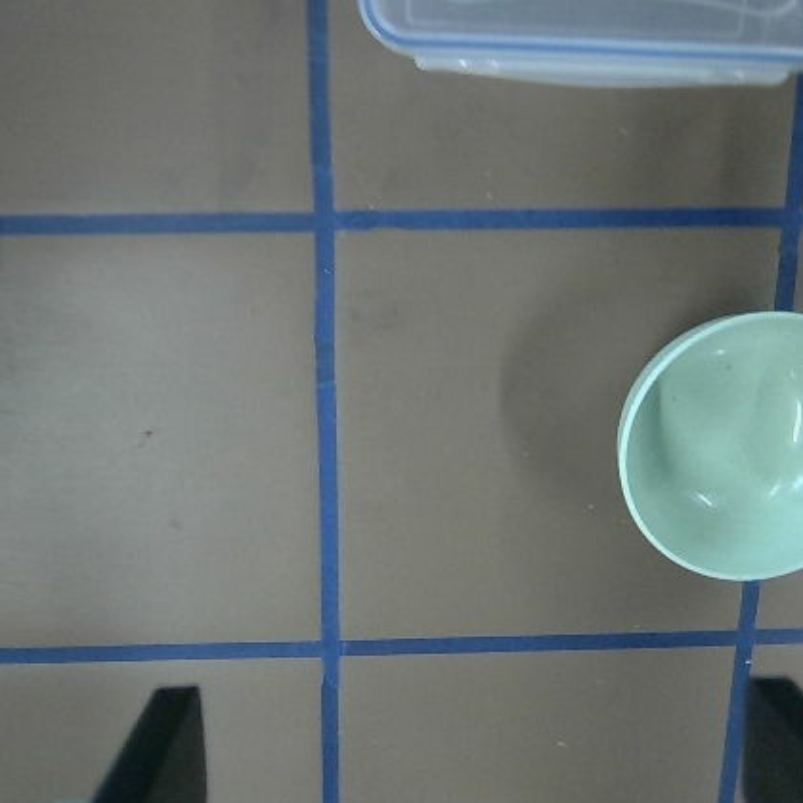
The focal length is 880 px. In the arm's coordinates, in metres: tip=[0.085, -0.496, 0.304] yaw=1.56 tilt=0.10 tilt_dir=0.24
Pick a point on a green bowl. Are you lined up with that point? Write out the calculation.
Green bowl: pixel (758, 442)
Spot straight below the gripper: (411, 380)
Error right in the image ~ 0.185 m
Error up in the image ~ -0.037 m
Image right, in the arm's axes = (cos(yaw), sin(yaw)) = (cos(1.56), sin(1.56)) = (0.011, 1.000)
Image up, in the arm's axes = (-sin(yaw), cos(yaw)) = (-1.000, 0.011)
Move = error right * image right + error up * image up = 0.185 * (0.011, 1.000) + (-0.037) * (-1.000, 0.011) = (0.039, 0.185) m
New position = tip + move = (0.085, -0.496) + (0.039, 0.185) = (0.124, -0.311) m
Length of the move = sqrt(0.039**2 + 0.185**2) = 0.189 m
Lined up (within 0.02 m)? 0.189 >= 0.02, so no
